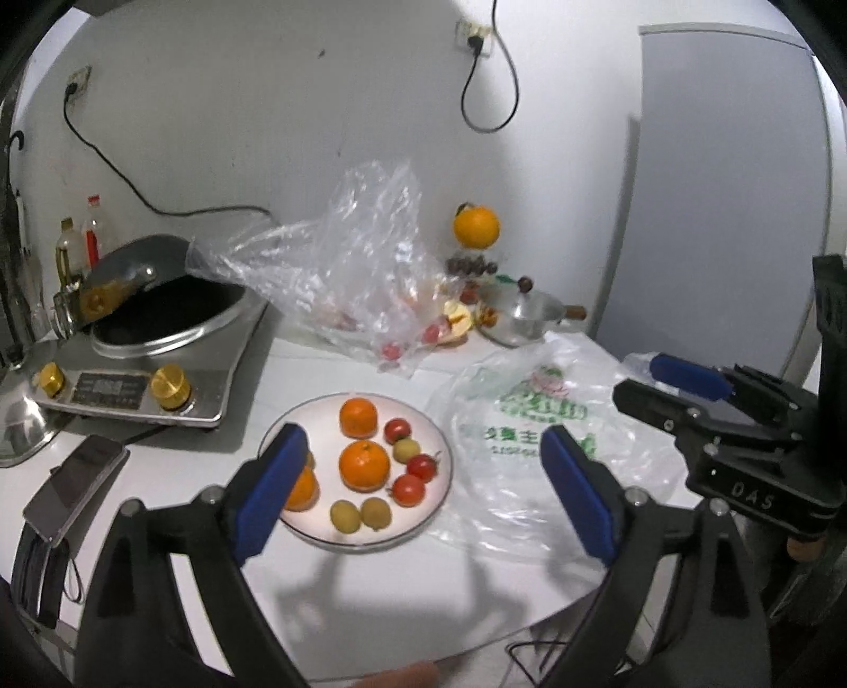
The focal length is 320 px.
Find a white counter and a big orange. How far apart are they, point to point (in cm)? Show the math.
White counter: at (413, 593), depth ≈ 18.8 cm
Big orange: at (477, 226), depth ≈ 60.8 cm
Offset across the image ≈ 43.3 cm
Depth offset = 60.8 - 18.8 = 42.0 cm
Straight-line distance = √(offset across the image² + depth offset²) = √(43.3² + 42.0²) = 60.3 cm
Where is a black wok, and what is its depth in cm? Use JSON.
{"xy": [164, 318], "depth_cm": 31.3}
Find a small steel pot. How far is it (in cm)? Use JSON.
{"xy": [522, 318], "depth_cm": 50.2}
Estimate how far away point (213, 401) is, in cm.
25.1
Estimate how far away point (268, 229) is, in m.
0.50
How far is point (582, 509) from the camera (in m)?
0.07
